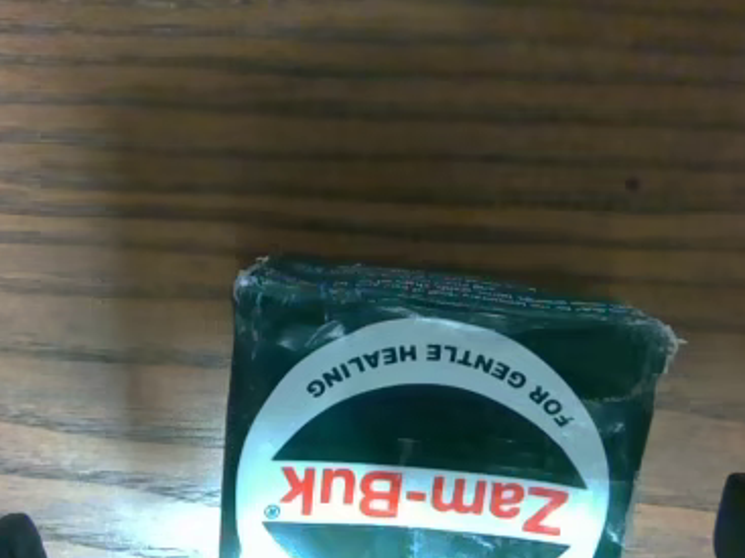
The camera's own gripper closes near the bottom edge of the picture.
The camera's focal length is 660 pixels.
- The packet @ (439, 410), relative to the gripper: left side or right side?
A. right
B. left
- A.
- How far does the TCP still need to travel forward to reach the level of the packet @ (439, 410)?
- 0.009 m.
